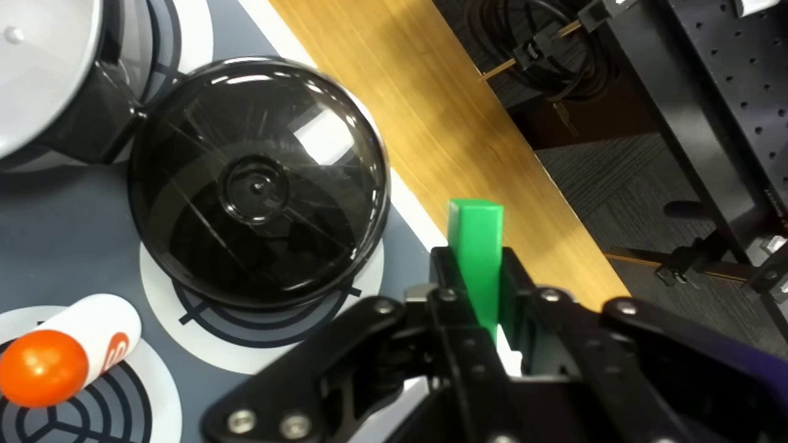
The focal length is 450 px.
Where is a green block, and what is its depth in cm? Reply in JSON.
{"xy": [474, 214], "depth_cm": 16.3}
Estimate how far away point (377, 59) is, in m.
0.721
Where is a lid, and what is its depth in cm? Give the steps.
Location: (258, 165)
Opposite edges: (128, 175), (389, 189)
Size in the image = sqrt((389 - 128)^2 + (189 - 175)^2) = 261 px
Actual size ≈ 11.8 cm
Distance = focal length * actual size / size in the image = 450 * 11.8 / 261 = 20.3 cm
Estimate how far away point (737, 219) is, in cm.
39.7
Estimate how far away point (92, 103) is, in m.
0.156
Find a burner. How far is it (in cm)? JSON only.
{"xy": [108, 414], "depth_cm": 22.3}
